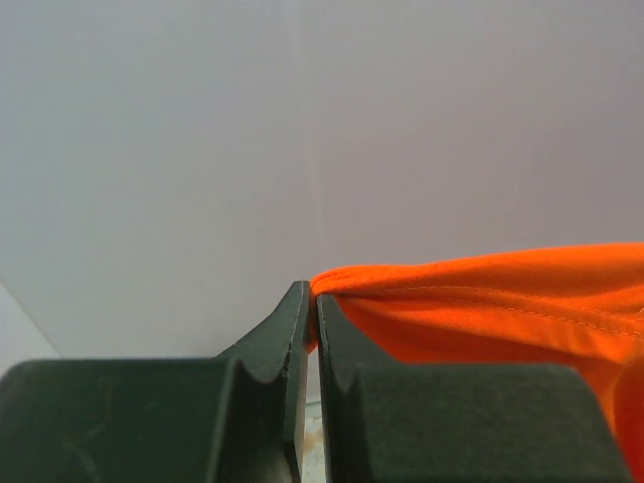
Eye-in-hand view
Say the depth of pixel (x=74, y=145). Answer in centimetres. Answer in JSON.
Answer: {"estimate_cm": 38.3}
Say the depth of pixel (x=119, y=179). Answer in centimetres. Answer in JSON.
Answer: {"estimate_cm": 40.9}
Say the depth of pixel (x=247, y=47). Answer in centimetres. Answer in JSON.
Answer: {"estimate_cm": 35.9}
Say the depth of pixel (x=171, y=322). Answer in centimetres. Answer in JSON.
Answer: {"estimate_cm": 53.6}
